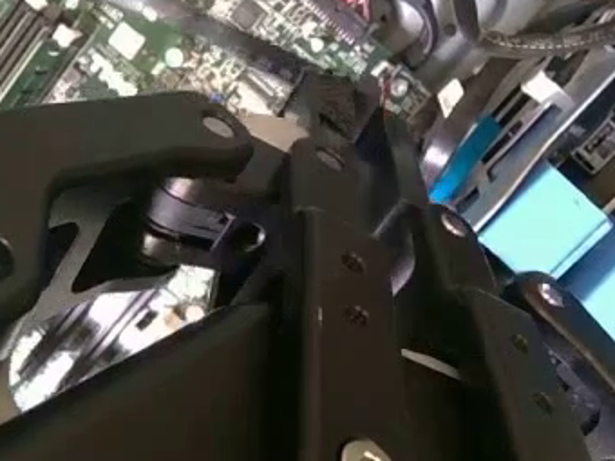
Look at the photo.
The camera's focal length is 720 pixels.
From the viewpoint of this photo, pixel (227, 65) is 316 millimetres away.
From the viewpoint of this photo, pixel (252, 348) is 82 millimetres away.
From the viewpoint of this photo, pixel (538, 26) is 223 millimetres away.
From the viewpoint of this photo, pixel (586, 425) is 104 millimetres away.
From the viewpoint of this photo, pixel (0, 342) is 70 millimetres away.
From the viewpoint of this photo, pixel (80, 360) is 364 millimetres away.
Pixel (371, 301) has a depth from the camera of 88 millimetres.
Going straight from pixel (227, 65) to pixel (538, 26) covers 144 millimetres.
